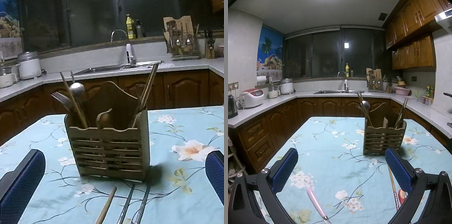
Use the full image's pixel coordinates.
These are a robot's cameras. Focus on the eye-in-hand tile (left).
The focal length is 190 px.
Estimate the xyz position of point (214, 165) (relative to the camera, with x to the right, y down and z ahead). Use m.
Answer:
(0.055, 0.031, 0.092)

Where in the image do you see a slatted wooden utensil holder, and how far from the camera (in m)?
(109, 150), 0.338 m

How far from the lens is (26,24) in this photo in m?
2.10

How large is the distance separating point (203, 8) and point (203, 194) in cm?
192.8

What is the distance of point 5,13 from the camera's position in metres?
1.79

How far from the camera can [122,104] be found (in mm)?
365

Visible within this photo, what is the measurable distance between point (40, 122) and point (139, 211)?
555mm

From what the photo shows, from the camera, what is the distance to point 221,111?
0.56 metres

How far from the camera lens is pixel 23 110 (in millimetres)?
1396

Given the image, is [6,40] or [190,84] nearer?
[190,84]

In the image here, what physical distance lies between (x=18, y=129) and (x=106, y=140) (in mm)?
1222

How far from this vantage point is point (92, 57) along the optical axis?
1.95 metres

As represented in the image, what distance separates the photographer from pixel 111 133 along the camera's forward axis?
323mm

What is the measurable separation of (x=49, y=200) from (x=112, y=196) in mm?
116

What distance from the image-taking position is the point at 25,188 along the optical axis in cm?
8.3

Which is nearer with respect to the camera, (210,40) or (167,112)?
(167,112)

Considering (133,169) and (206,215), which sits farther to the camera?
(133,169)

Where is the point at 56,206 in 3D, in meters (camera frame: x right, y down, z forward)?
(-0.097, 0.165, 0.301)
